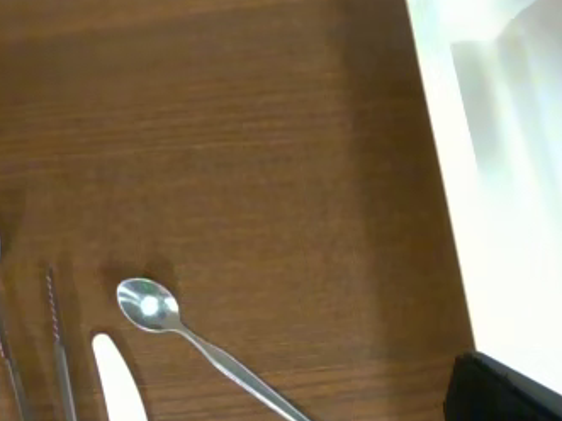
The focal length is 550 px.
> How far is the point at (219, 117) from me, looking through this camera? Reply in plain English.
About 0.360 m from the camera.
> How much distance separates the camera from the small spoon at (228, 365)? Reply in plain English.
The depth is 0.324 m.
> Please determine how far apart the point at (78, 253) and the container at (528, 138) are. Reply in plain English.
Around 0.284 m, point to point.
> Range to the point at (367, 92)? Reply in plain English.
Around 0.363 m.
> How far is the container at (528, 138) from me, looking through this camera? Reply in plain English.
Around 0.354 m.
